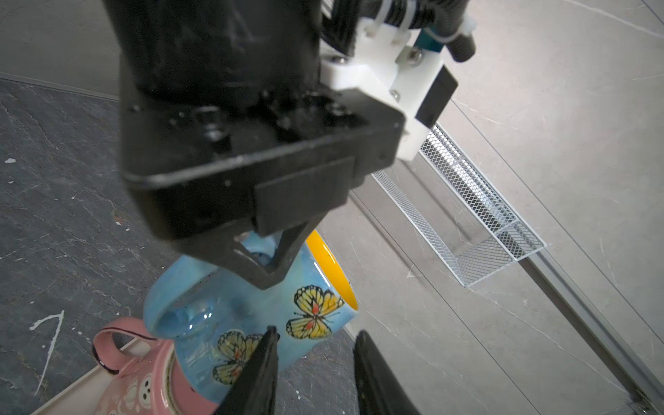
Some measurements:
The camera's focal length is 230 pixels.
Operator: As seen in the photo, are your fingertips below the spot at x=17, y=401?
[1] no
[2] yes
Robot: 1
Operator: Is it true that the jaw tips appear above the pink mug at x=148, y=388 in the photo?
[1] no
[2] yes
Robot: 2
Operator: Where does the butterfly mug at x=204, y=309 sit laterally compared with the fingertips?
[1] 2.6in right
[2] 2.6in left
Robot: 2
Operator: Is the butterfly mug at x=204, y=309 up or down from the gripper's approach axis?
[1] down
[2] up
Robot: 1
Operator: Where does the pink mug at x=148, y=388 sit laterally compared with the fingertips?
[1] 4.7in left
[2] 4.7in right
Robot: 1
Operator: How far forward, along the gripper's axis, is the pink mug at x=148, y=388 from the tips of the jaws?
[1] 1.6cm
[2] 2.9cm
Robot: 2
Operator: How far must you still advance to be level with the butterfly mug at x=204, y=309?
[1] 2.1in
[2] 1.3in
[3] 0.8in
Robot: 2
